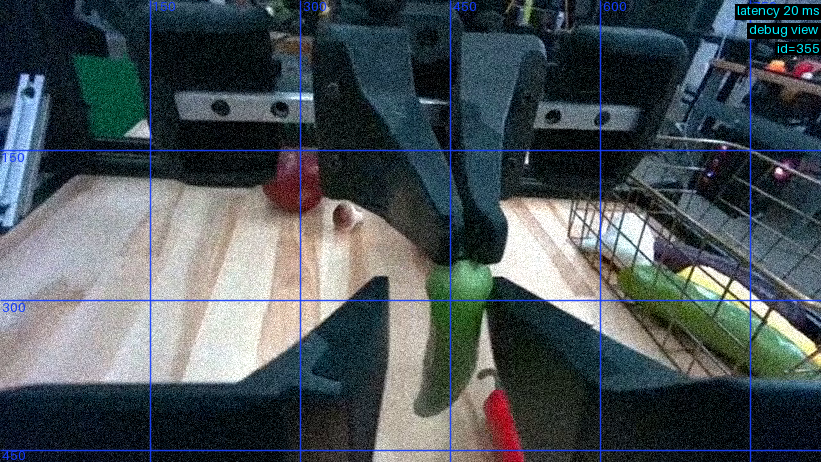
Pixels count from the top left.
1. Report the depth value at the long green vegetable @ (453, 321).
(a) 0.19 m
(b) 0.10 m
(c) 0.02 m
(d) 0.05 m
b
